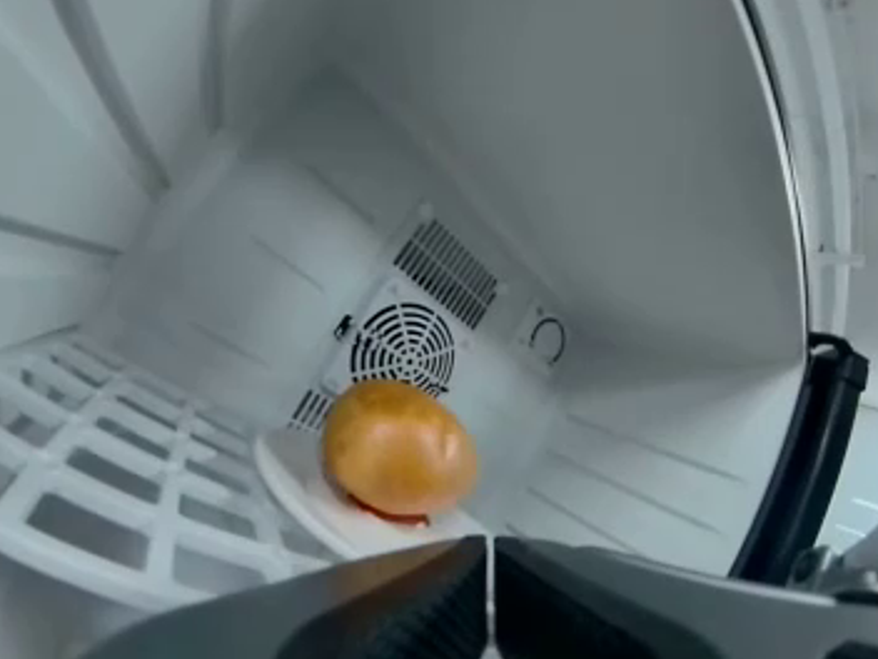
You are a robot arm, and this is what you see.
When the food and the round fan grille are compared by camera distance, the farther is the round fan grille.
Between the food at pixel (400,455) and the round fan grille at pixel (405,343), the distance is 0.126 meters.
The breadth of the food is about 0.069 meters.
